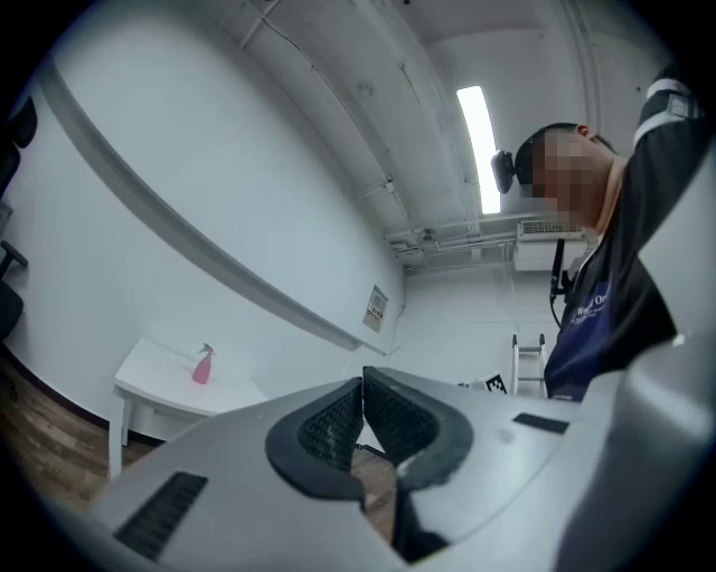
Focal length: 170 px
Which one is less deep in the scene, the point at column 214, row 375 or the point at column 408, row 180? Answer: The point at column 214, row 375.
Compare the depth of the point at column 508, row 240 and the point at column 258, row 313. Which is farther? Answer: The point at column 508, row 240.
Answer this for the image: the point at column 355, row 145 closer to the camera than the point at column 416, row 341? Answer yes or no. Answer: Yes.
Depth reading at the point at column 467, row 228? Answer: 7.2 ft.
